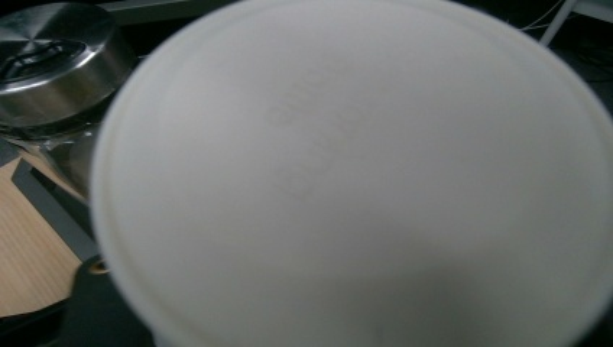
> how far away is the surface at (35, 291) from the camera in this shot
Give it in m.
0.251
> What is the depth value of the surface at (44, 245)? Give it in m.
0.275
